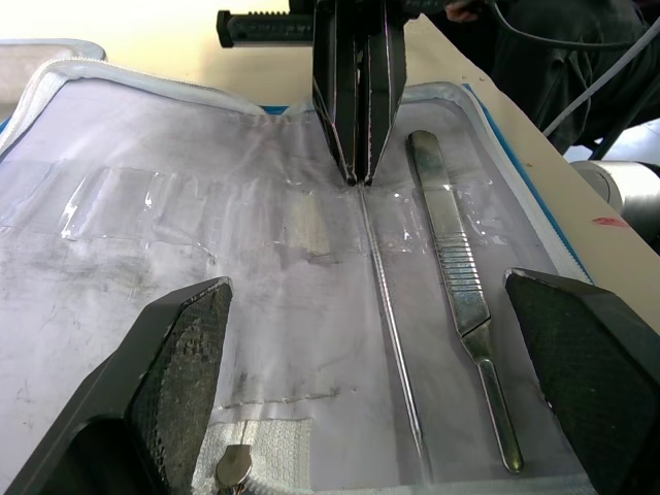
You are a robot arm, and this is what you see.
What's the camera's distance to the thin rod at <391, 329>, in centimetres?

9 centimetres

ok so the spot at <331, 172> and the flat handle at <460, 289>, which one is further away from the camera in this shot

the spot at <331, 172>

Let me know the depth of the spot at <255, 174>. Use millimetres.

133 millimetres

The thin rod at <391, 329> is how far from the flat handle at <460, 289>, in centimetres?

2 centimetres

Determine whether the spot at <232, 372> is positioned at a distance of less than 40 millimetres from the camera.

no

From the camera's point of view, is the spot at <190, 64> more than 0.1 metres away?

yes

